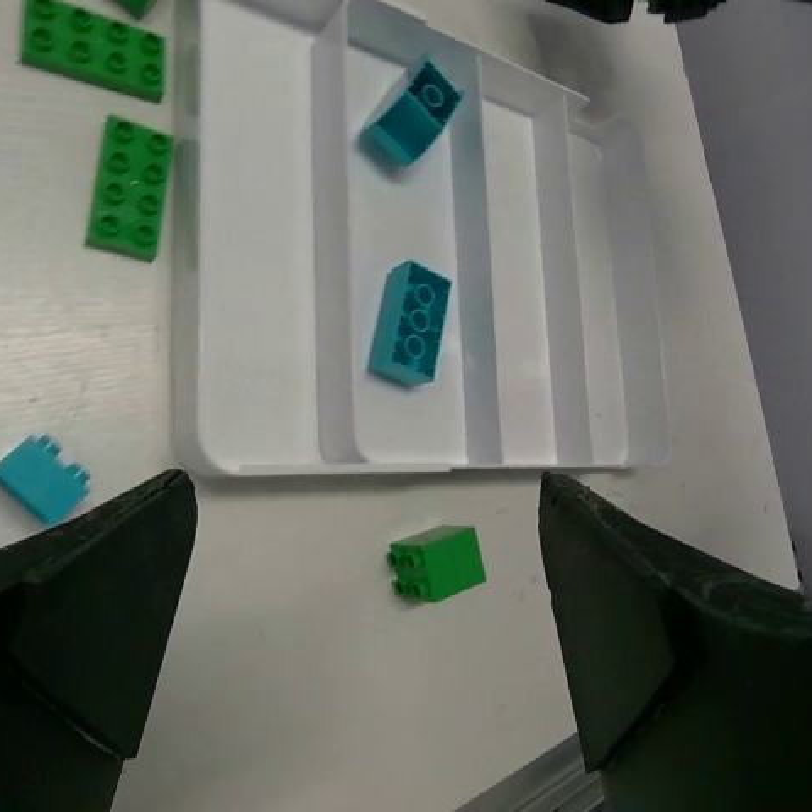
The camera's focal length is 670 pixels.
If only the cyan lego at pixel (x=49, y=486) can be moved, which way, right or left, should it go in the camera image to line up with the gripper?
right

Counting objects from the left edge of the photo, would the cyan lego at pixel (x=49, y=486) be counted before the small dark green single-stud brick at pixel (x=437, y=565)?
yes

Seen from the reverse side of a transparent slide of this photo, which side of the small dark green single-stud brick at pixel (x=437, y=565) is the green lego at pixel (x=136, y=153) on: right or left?
right

Which is safer from a crop that removes the top part of the photo, the small dark green single-stud brick at pixel (x=437, y=565) or the green lego at pixel (x=136, y=153)?
the small dark green single-stud brick

Pushing the green lego at pixel (x=136, y=153) from its right side in the image, would it travel toward the middle or the edge of the photo?
the edge

